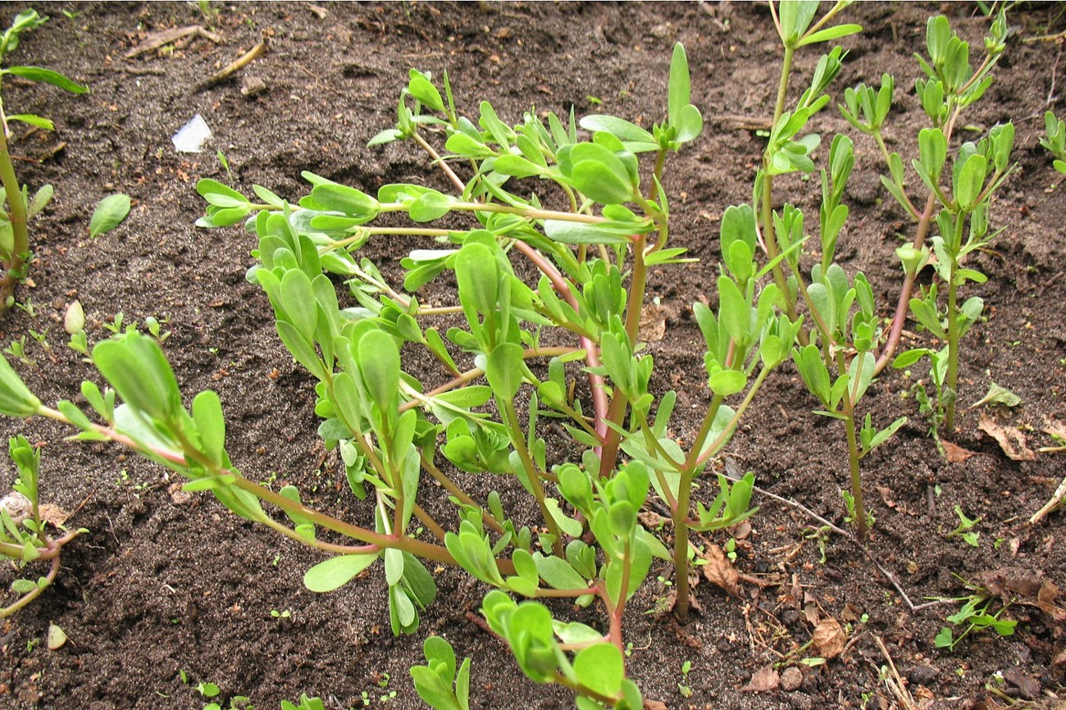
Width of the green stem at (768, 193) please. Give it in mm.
4 millimeters.
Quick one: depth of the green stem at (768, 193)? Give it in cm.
34.3 centimeters.
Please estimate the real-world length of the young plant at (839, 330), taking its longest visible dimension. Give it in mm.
119 millimeters.
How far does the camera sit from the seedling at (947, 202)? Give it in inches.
12.6 inches.
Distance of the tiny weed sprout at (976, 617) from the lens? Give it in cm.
30.8 centimeters.
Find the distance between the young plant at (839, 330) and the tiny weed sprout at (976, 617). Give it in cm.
9.5 centimeters.
